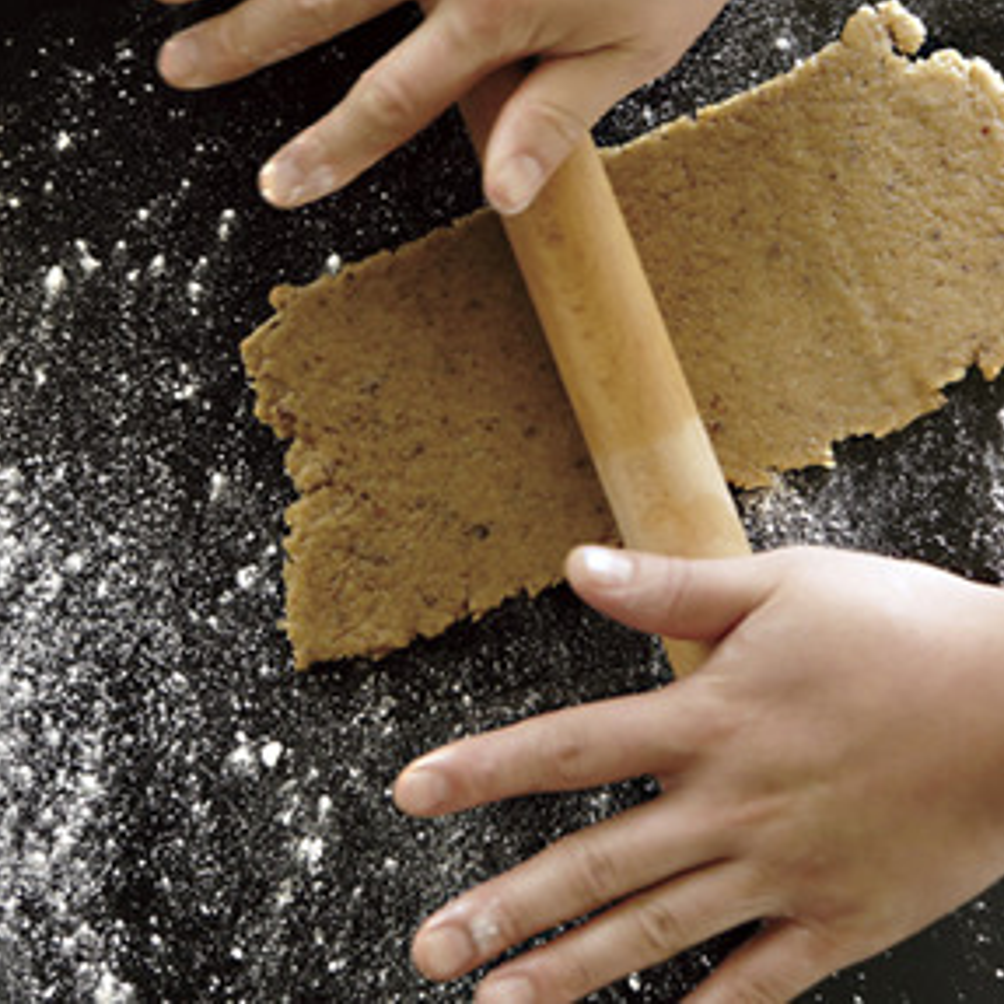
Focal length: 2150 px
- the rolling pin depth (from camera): 58.0 centimetres
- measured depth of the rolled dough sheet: 62.5 centimetres
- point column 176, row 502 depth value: 62.6 centimetres
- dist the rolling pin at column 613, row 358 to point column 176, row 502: 14.0 centimetres
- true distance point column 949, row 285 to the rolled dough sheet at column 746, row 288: 5.9 centimetres
